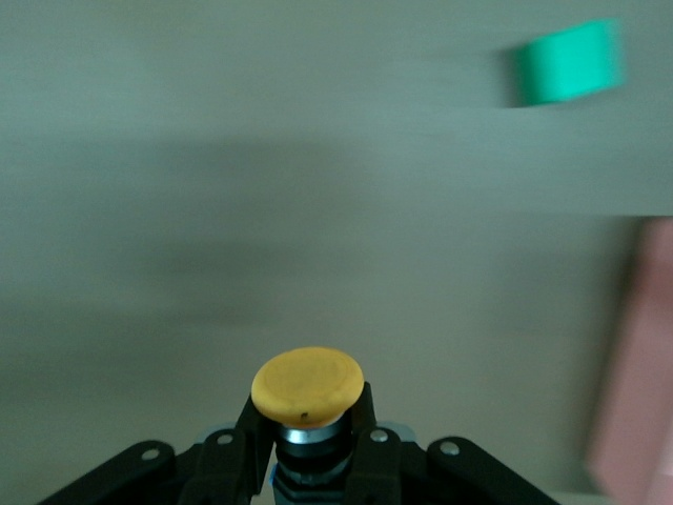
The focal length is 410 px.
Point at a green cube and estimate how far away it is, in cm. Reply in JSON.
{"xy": [571, 63], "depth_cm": 30.8}
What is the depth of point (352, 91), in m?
0.364
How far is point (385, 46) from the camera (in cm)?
35.3
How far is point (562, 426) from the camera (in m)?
0.456
